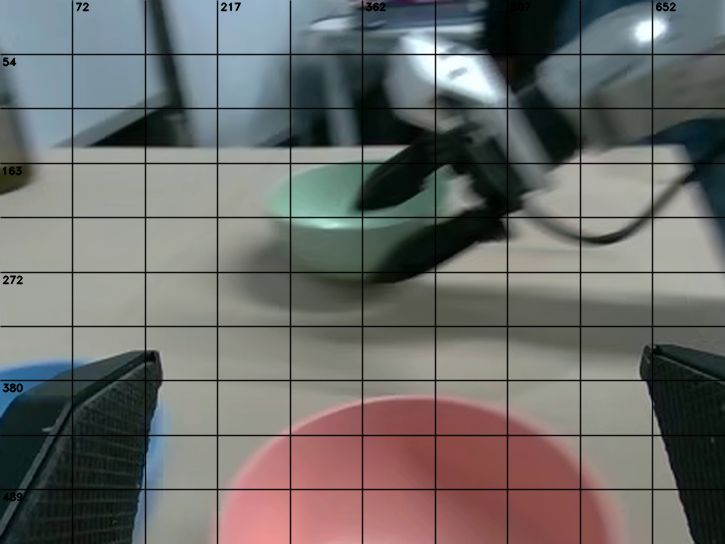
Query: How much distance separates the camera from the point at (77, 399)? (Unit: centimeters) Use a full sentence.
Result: The camera sees the point at (77, 399) at a depth of 7 cm.
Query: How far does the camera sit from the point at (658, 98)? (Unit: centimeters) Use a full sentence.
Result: The distance from the camera to the point at (658, 98) is 37 cm.
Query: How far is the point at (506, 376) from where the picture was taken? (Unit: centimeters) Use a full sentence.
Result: The photo places the point at (506, 376) at a depth of 40 cm.
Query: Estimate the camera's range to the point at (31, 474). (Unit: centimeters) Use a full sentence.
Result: The z-distance from the camera to the point at (31, 474) is 6 cm.
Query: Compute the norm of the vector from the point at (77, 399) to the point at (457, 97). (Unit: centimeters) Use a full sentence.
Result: In the real scene, the point at (77, 399) and the point at (457, 97) are separated by 35 cm, point to point.
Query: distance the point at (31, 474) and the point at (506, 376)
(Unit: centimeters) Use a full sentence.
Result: A straight line from the point at (31, 474) to the point at (506, 376) would be 36 cm long.
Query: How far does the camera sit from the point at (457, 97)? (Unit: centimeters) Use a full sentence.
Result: The point at (457, 97) is at a depth of 40 cm.
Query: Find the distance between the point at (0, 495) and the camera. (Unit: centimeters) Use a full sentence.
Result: The point at (0, 495) lies at roughly 6 cm from the camera.
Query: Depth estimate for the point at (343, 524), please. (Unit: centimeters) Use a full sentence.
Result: The point at (343, 524) sits 30 cm from the camera.
